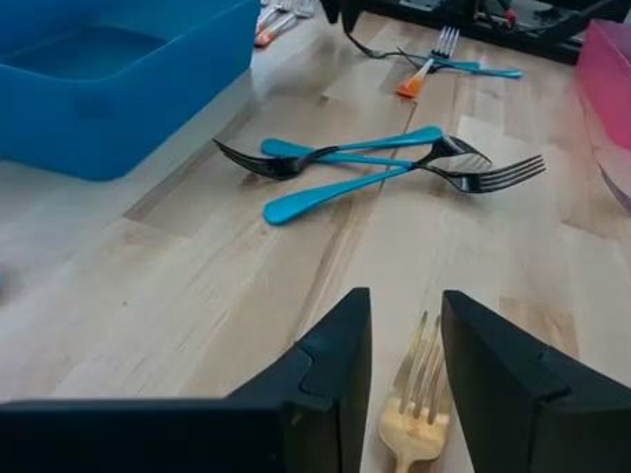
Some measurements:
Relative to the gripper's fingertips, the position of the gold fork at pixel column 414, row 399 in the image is lower.
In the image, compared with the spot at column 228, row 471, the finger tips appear higher.
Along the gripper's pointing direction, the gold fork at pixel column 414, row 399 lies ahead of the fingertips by 6.2cm.
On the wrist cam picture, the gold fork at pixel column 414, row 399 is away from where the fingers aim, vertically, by 8.2cm down.
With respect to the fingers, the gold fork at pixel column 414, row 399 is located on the right.
